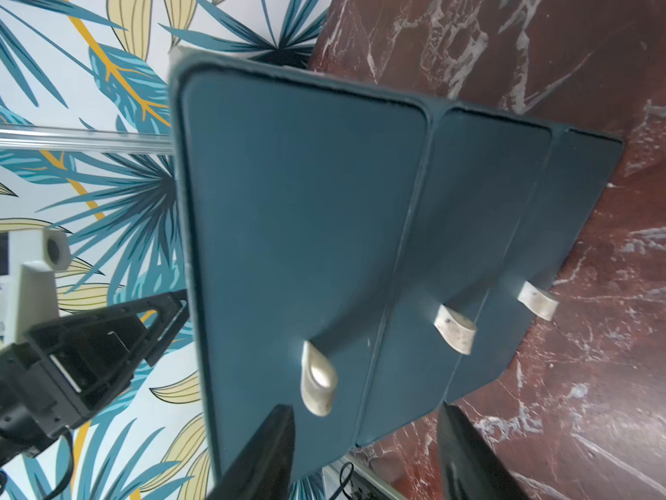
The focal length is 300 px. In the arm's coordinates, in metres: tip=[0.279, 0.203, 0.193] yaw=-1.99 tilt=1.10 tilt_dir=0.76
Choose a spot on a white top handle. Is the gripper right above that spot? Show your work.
White top handle: pixel (318, 383)
Spot straight below the gripper: (623, 322)
Gap right in the picture ≈ -0.019 m
Gap up in the picture ≈ 0.004 m
Picture right, in the arm's axes = (cos(yaw), sin(yaw)) = (cos(-1.99), sin(-1.99)) = (-0.407, -0.913)
Picture up, in the arm's axes = (-sin(yaw), cos(yaw)) = (0.913, -0.407)
Move = gap right × picture right + gap up × picture up = -0.019 × (-0.407, -0.913) + 0.004 × (0.913, -0.407) = (0.011, 0.016) m
New position = tip + move = (0.279, 0.203) + (0.011, 0.016) = (0.290, 0.219) m
Distance to move = √(0.011² + 0.016²) = 0.019 m
Lined up (within 0.02 m)? 0.019 < 0.02, so yes
